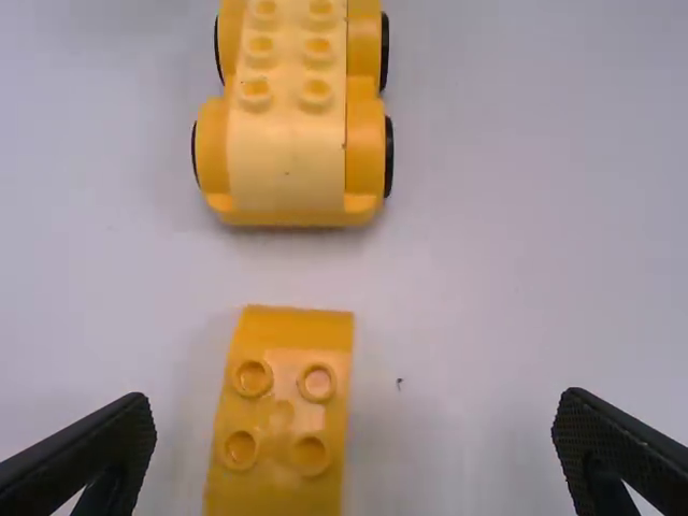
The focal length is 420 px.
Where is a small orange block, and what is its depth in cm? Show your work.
Pixel: (281, 419)
Edges: (217, 409), (347, 419)
Span in the image = sqrt((347 - 217)**2 + (419 - 409)**2) = 130 px
Real span ~ 3.1 cm
Depth = focal length * real span / span in the image = 420 * 3.1 / 130 = 10.0 cm
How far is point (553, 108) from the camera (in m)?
0.167
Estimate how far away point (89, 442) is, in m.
0.072
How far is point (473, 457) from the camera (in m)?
0.117
